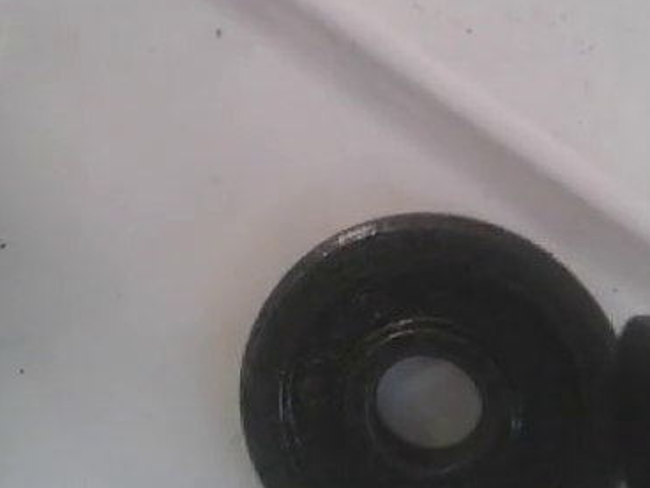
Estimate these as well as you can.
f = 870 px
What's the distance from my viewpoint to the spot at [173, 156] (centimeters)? around 22.1 cm
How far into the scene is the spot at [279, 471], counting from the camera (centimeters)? around 20.8 cm
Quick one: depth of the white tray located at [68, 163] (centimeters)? around 22.5 cm
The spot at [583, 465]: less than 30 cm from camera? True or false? true
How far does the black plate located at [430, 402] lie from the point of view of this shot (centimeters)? around 21.2 cm
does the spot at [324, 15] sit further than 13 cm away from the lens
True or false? true
